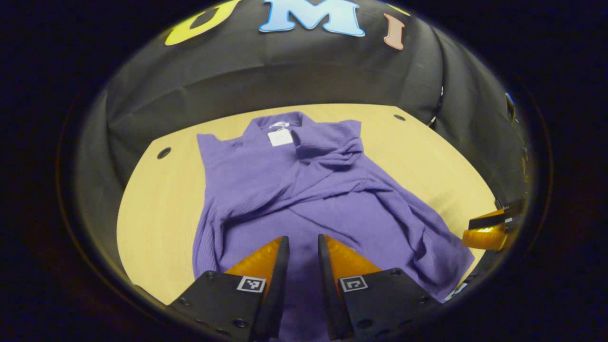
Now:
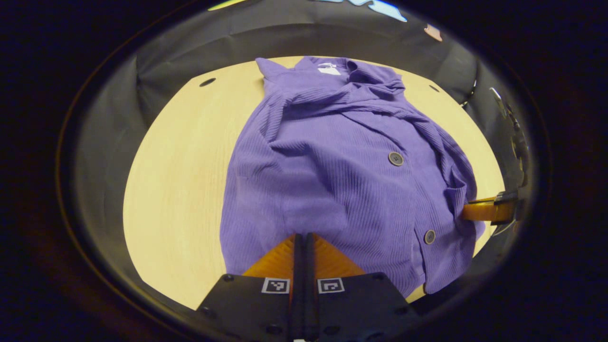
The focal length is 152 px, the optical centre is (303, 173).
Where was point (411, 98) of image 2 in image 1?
[372, 144]
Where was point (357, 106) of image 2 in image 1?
[304, 198]
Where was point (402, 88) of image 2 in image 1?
[359, 152]
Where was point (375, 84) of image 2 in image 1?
[327, 155]
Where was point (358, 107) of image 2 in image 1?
[306, 198]
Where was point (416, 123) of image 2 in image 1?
[378, 194]
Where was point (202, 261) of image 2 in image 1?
out of view
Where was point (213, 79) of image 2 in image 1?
[169, 148]
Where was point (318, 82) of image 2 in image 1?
[263, 167]
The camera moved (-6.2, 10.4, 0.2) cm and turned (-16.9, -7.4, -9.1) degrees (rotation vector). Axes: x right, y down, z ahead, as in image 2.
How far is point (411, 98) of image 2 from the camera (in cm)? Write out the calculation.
Same point in image 1: (372, 144)
Lens distortion: too large to triangulate
Depth by eye ≈ 30.5 cm
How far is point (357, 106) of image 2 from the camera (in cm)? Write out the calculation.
Same point in image 1: (304, 198)
Lens distortion: too large to triangulate
Depth by eye ≈ 22.1 cm
